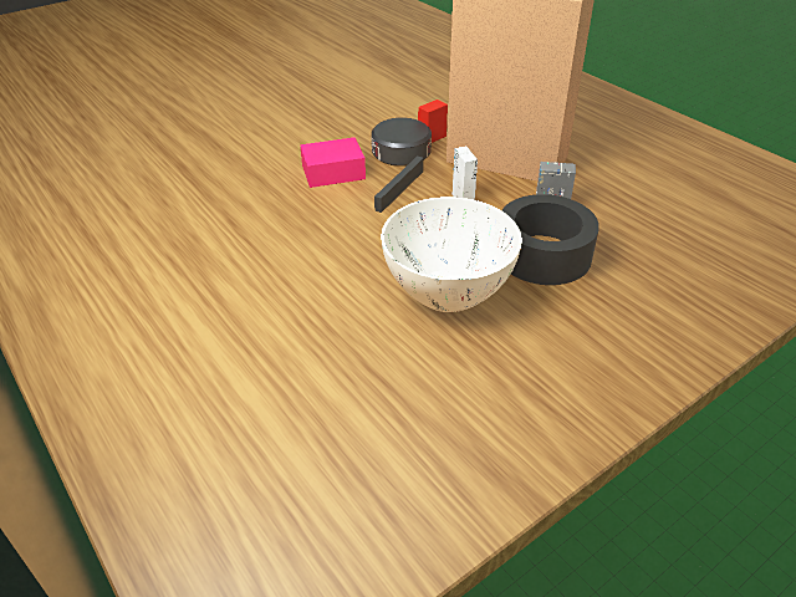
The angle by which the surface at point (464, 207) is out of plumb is 8 deg.
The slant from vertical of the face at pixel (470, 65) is 0 deg.
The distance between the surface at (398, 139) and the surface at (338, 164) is 9.6 cm.
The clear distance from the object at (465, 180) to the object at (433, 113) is 13.5 cm.
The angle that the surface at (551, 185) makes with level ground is 90 deg.
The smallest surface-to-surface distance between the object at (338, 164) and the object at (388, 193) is 4.9 cm.
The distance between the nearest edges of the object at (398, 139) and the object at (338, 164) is 2.4 cm.
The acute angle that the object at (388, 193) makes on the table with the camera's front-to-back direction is 30 deg.
